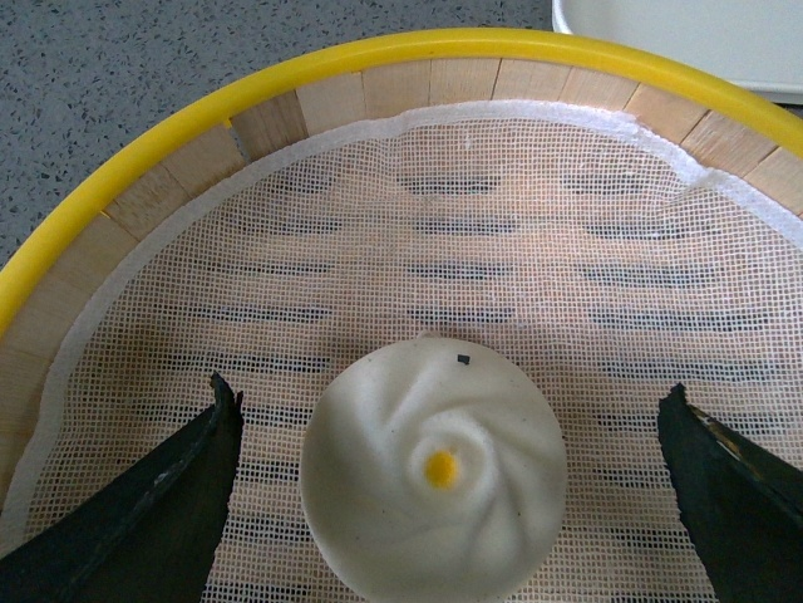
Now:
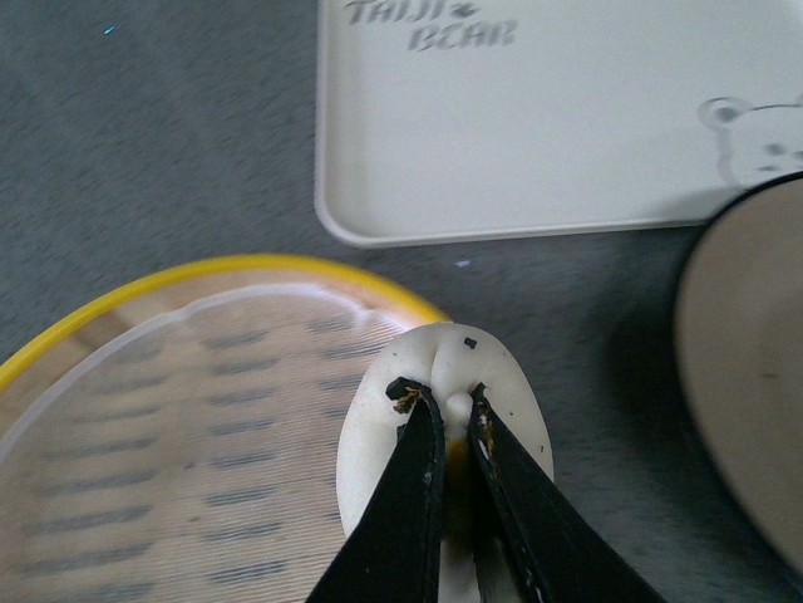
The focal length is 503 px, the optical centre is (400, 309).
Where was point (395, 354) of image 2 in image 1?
moved
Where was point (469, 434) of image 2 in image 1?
on the gripper
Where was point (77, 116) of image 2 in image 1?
out of view
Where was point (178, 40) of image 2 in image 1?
out of view
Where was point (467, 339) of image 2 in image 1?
moved
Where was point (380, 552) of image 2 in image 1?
on the gripper
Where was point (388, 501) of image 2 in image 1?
on the gripper
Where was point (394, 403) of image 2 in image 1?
moved
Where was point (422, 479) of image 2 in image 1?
on the gripper
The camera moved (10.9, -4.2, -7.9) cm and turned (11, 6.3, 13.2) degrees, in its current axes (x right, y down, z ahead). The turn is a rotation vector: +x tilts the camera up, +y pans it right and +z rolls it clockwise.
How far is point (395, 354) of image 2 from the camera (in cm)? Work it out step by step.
Same point in image 1: it moved, so can't triangulate
Depth ≈ 10.5 cm
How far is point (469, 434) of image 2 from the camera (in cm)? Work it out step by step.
Same point in image 1: it moves with the camera, so can't triangulate
Depth ≈ 8.4 cm
